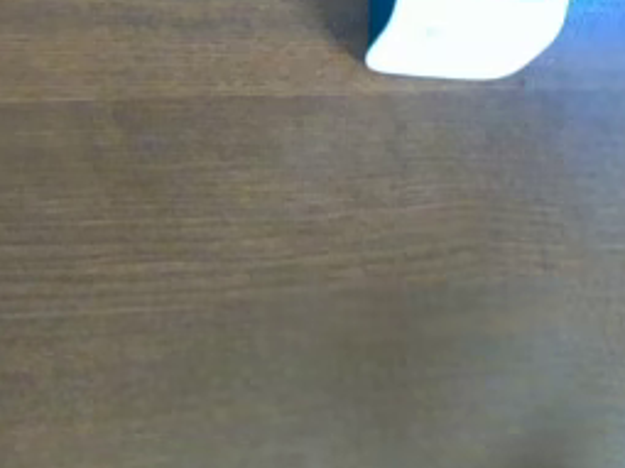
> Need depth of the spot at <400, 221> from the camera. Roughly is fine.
Depth: 44 centimeters.
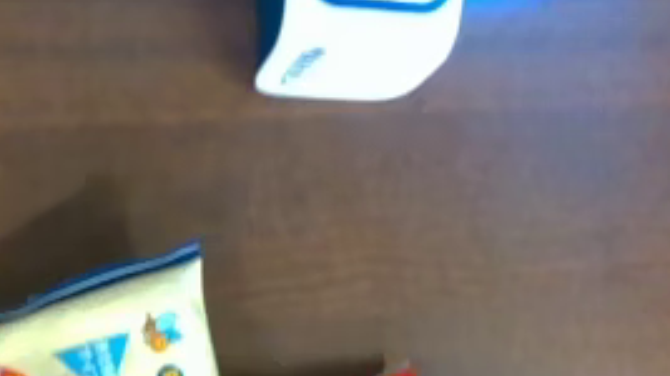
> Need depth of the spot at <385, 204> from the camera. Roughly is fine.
Depth: 46 centimeters.
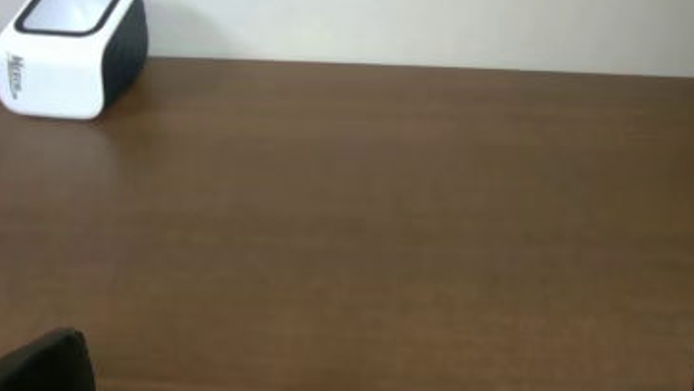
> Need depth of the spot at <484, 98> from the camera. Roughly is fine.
Depth: 56 centimeters.
